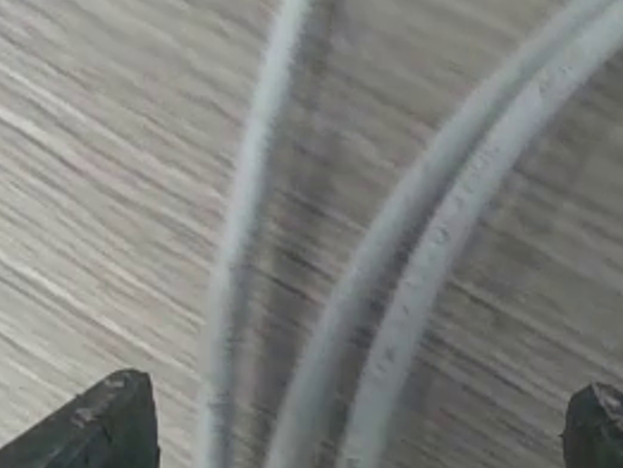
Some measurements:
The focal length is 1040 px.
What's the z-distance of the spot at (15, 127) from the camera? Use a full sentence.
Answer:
Along the camera's viewing axis, the spot at (15, 127) is 19.4 cm out.
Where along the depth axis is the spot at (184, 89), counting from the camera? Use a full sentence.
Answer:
From the lens, the spot at (184, 89) is about 18.5 cm away.
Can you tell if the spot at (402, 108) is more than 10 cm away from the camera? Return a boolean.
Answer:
true
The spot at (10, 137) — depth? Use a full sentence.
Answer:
The camera sees the spot at (10, 137) at a depth of 19.4 cm.
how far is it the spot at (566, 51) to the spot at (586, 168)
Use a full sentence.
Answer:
The estimated distance from the spot at (586, 168) to the spot at (566, 51) is 1.9 cm.
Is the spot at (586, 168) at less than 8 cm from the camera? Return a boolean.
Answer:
false
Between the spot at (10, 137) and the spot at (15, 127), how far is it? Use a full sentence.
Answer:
The estimated distance from the spot at (10, 137) to the spot at (15, 127) is 0.2 cm.
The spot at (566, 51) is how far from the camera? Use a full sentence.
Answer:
The range from the camera to the spot at (566, 51) is 16.7 cm.
